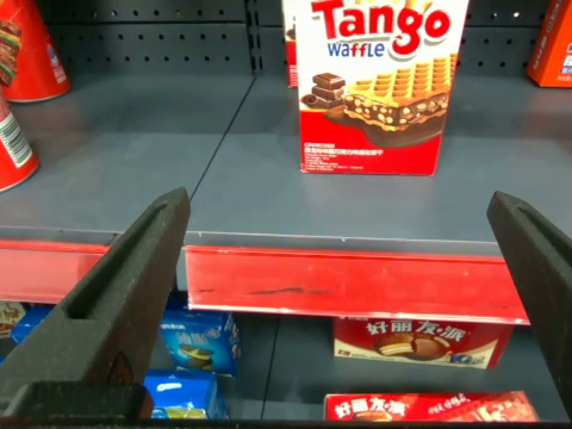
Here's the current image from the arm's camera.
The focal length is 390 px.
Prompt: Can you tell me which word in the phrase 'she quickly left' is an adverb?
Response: Quickly

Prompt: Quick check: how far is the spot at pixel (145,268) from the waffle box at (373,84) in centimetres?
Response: 19.8

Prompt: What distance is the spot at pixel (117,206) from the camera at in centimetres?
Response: 27.4

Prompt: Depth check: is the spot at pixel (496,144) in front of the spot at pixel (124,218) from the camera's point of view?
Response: No

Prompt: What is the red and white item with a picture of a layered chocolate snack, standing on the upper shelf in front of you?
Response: It is a box of Tango Waffle.

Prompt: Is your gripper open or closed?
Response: Your gripper is open, with its two fingers spread wide apart.

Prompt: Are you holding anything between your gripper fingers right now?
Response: No, nothing is held.

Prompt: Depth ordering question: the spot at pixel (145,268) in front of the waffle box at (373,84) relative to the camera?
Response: Yes

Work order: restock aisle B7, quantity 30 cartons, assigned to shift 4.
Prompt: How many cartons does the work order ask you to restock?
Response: 30 cartons

